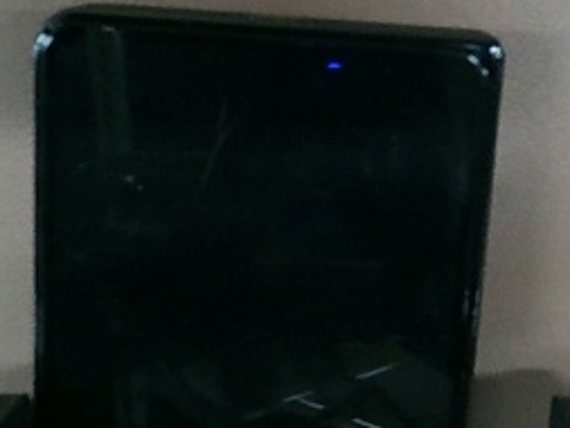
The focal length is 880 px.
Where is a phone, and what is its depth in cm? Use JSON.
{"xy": [264, 188], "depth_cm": 13.1}
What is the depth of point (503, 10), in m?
0.140
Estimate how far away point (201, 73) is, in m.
0.128
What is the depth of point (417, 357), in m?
0.137
